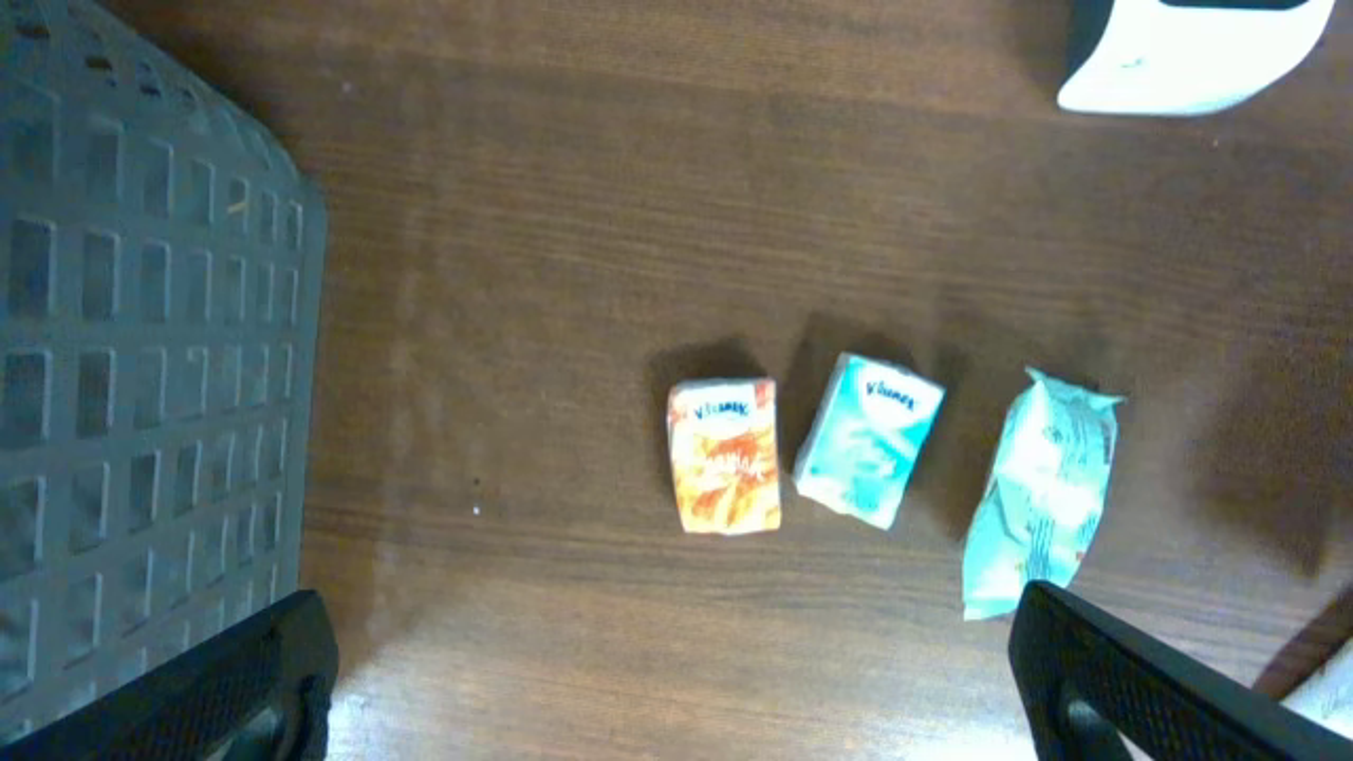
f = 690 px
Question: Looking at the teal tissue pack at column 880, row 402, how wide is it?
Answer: Around 5.2 cm across.

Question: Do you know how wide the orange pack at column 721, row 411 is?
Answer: The orange pack at column 721, row 411: about 5.2 cm.

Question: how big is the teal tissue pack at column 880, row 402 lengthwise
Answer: That's around 7.7 cm.

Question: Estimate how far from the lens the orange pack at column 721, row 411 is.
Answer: 34.5 cm from the camera.

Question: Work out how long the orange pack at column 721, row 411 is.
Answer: 7.9 cm, roughly.

